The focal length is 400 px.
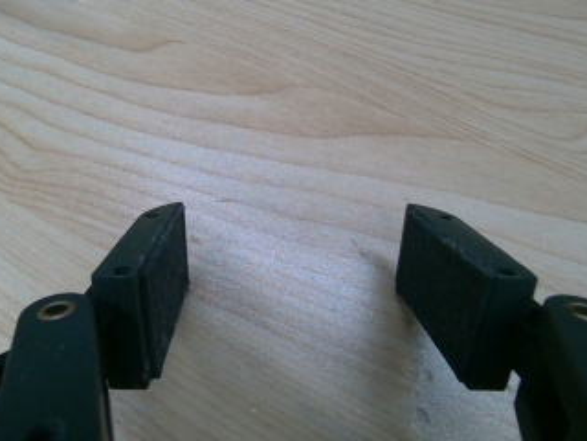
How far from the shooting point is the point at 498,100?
152 mm

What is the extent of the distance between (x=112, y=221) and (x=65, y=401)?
0.081 meters

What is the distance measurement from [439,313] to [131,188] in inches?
3.75

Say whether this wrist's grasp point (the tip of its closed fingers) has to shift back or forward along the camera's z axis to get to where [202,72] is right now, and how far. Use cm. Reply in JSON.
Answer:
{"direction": "forward", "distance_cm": 3.5}

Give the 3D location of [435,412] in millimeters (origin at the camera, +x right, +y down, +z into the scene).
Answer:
(35, 48, 102)

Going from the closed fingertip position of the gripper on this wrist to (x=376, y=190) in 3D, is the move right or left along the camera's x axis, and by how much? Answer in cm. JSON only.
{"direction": "right", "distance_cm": 2.7}

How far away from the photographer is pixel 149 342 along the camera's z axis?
67 mm

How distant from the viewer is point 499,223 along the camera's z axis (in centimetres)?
12.8

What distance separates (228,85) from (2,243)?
0.091 m

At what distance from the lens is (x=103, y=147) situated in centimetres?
13.0

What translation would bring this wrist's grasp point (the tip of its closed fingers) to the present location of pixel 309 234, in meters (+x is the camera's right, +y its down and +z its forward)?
(0.005, -0.002, 0.009)

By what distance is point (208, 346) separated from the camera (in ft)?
0.342

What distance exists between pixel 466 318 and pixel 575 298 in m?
0.017

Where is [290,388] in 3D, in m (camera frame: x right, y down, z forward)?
(-0.001, 0.043, 0.101)

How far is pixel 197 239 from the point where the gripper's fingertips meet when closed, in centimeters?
2.9

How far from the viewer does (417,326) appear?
0.112 metres

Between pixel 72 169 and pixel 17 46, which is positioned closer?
pixel 72 169

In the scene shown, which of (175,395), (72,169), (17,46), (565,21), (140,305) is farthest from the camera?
(565,21)

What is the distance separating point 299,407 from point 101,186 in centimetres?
8.8

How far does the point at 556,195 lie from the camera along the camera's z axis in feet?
0.442

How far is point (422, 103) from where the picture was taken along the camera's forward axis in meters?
0.148

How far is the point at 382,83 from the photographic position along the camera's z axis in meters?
0.151

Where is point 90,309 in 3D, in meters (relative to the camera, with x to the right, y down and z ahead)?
(-0.032, 0.014, 0.060)

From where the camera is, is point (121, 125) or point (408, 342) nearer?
point (408, 342)

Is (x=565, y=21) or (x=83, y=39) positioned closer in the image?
(x=83, y=39)

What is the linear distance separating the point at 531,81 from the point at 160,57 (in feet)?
0.463

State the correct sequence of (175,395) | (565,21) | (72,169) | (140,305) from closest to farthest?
(140,305), (175,395), (72,169), (565,21)
